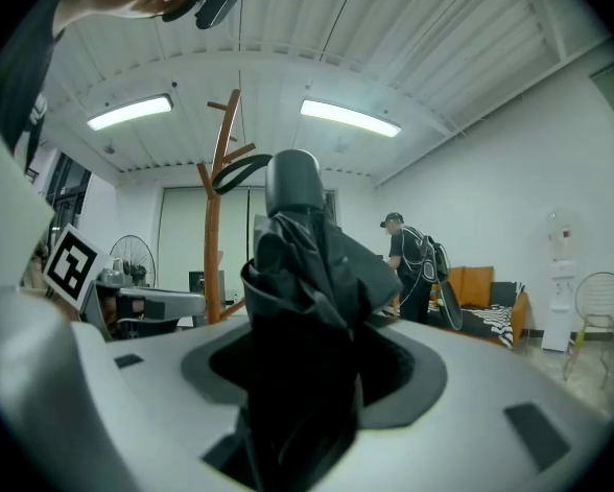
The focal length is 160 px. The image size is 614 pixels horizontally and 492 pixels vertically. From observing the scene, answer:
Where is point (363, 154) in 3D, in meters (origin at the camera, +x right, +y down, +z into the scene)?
(1.013, -1.630, 2.443)

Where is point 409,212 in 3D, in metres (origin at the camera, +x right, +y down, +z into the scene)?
(1.911, -0.601, 2.571)

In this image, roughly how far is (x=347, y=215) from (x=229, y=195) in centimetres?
234.9

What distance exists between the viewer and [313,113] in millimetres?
1219

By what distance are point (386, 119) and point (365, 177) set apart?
80.27 inches

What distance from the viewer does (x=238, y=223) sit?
2.76 m

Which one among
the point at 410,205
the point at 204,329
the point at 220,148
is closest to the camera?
the point at 204,329

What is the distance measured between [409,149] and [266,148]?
248.2 cm

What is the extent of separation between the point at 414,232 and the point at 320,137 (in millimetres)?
1850

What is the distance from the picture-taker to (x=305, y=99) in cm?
106.4

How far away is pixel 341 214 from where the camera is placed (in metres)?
3.04

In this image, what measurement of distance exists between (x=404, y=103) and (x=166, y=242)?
164.35 inches

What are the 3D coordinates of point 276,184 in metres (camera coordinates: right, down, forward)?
(-0.021, -0.041, 0.100)

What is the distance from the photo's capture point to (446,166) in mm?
1739

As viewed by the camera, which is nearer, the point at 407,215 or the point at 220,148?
the point at 220,148

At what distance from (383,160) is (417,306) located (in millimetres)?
2649

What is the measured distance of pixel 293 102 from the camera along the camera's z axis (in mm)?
1400

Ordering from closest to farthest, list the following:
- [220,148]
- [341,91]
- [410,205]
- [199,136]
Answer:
[220,148]
[341,91]
[199,136]
[410,205]

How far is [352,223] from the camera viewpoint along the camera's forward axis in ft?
10.11

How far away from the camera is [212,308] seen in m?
0.32

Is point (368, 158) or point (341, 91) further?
point (368, 158)

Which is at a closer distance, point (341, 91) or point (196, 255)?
point (341, 91)

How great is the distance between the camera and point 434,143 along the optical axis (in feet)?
5.61
